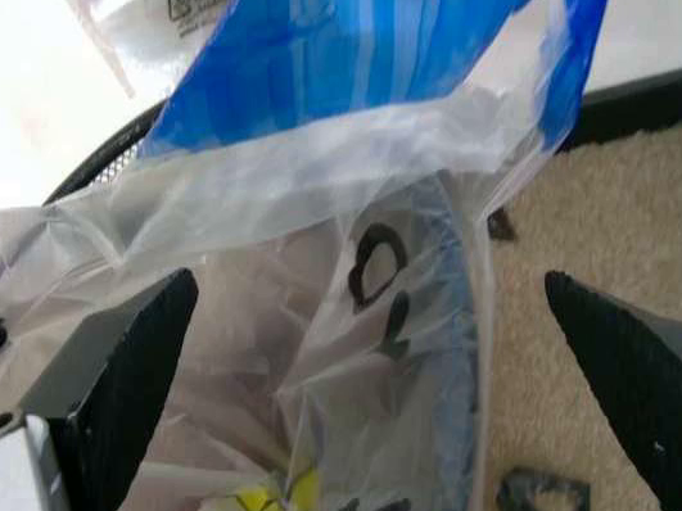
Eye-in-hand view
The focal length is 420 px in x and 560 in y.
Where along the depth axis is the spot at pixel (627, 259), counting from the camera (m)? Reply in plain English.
I'd say 0.383 metres.
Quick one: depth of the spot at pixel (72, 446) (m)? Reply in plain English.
Roughly 0.068 metres.
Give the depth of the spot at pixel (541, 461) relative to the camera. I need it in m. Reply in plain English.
That's 0.336 metres.
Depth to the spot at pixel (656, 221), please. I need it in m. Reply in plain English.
0.390 metres or so.
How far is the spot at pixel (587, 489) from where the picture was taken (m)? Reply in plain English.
About 0.318 metres from the camera.
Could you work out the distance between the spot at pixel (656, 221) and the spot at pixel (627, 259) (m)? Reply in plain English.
~0.041 metres
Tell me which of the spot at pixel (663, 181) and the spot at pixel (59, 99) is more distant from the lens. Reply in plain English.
That's the spot at pixel (59, 99).
